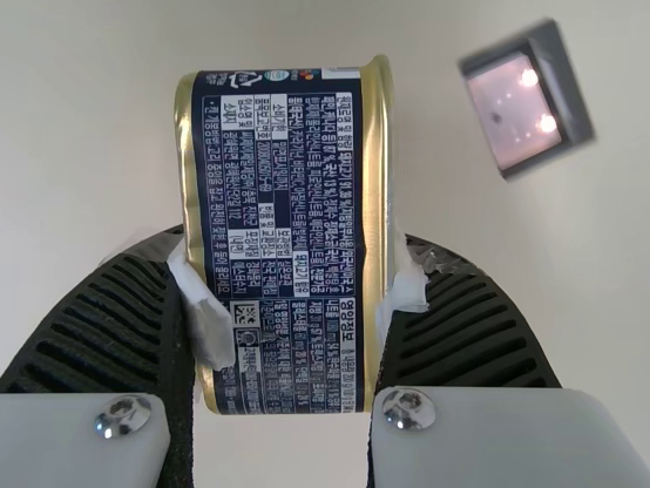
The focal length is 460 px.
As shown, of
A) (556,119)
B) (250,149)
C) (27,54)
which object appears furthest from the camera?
(556,119)

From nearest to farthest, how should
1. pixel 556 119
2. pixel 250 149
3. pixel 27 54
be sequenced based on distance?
pixel 250 149
pixel 27 54
pixel 556 119

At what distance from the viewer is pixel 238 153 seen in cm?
9.9

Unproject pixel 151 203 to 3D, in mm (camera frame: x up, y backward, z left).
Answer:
(18, -210, 79)

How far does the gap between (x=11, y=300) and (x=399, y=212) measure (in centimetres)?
18.4

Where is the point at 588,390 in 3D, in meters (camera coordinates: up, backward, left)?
(-0.079, -0.244, -0.142)

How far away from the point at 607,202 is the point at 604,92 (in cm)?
5.4

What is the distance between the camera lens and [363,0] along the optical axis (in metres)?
0.21

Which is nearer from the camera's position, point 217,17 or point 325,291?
point 325,291

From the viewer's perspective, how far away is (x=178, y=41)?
0.20m

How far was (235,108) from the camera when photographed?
98mm

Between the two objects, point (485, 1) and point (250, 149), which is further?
point (485, 1)

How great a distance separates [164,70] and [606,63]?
209mm

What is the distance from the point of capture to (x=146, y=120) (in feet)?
0.67

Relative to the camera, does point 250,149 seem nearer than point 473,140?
Yes

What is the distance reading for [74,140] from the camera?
20.3 cm

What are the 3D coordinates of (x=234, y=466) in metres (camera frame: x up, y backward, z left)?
(-0.112, -0.232, 0.046)

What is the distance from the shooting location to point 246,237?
0.10m

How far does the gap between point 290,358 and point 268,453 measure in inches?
5.83

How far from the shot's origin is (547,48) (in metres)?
0.22

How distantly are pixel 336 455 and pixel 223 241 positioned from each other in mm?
175

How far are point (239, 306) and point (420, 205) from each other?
13.8cm

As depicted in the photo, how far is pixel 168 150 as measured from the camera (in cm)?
20.7
